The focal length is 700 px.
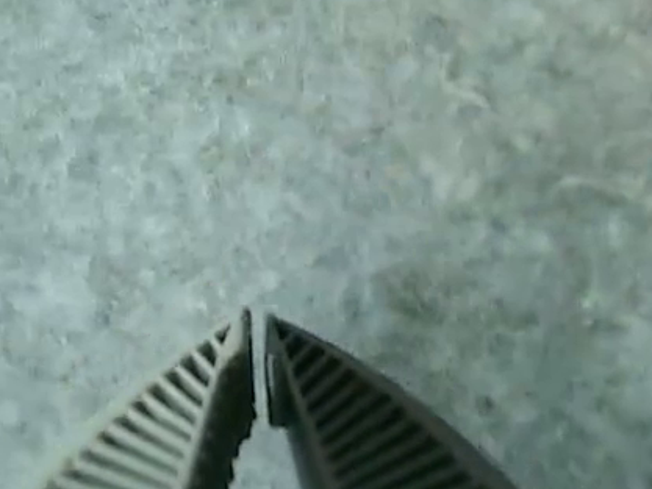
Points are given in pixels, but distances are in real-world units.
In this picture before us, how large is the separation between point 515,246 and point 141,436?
10.2 centimetres

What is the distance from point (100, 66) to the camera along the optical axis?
0.648 ft

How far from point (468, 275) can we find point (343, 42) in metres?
0.074

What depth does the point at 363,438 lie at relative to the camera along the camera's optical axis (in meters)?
0.095

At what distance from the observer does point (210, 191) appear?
180mm

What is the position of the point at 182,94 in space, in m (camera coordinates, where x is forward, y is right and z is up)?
(0.191, -0.039, 0.041)

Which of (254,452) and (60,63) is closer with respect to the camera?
(254,452)

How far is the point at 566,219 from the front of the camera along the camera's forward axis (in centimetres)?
16.7

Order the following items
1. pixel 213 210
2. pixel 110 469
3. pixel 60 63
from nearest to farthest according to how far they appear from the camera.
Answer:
1. pixel 110 469
2. pixel 213 210
3. pixel 60 63

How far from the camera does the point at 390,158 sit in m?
0.177

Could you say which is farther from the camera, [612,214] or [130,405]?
[612,214]

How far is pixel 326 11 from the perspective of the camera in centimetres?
19.6

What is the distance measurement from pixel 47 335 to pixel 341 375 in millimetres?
95

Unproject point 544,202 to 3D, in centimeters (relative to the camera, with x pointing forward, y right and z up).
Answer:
(16.9, 5.2, 1.0)

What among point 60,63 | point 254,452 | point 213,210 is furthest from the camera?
point 60,63

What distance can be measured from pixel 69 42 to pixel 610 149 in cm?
15.0

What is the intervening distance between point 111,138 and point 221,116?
0.099 ft

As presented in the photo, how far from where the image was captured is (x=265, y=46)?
19.4 cm

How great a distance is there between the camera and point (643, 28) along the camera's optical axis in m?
0.182

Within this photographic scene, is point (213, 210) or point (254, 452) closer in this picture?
point (254, 452)

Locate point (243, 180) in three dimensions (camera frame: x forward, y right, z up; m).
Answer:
(0.180, -0.021, 0.016)

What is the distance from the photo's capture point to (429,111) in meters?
0.181
